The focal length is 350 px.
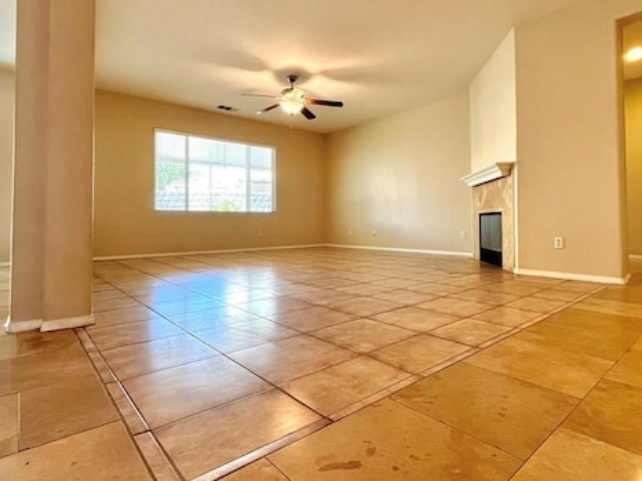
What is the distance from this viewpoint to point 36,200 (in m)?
2.30

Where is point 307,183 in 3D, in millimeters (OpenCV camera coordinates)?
(-269, -1474, 8825)

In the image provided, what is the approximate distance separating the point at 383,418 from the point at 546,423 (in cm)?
51

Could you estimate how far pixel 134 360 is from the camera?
1788mm

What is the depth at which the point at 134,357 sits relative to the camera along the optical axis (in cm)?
183

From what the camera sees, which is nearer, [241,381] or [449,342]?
[241,381]

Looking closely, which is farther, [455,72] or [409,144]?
[409,144]

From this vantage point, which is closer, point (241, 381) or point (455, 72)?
point (241, 381)

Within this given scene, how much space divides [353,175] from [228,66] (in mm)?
4019

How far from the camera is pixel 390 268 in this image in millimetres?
4835

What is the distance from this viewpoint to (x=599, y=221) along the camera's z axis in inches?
128

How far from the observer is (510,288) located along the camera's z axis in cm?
314

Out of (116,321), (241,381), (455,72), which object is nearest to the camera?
(241,381)

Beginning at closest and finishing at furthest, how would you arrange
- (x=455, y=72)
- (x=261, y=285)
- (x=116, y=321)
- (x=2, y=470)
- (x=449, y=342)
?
(x=2, y=470) → (x=449, y=342) → (x=116, y=321) → (x=261, y=285) → (x=455, y=72)

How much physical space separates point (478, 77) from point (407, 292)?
3923mm

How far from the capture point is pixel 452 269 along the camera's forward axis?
14.8 feet

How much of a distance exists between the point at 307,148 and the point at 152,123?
3.50 m

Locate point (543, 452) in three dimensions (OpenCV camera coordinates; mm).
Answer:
(612, 572, 950)

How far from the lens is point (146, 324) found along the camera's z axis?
2.39m

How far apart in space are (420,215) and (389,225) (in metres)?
0.88

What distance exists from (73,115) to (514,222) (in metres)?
4.26

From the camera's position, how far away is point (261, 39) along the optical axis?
4.17 meters

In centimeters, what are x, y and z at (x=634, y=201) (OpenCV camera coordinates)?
(479, -59, 485)
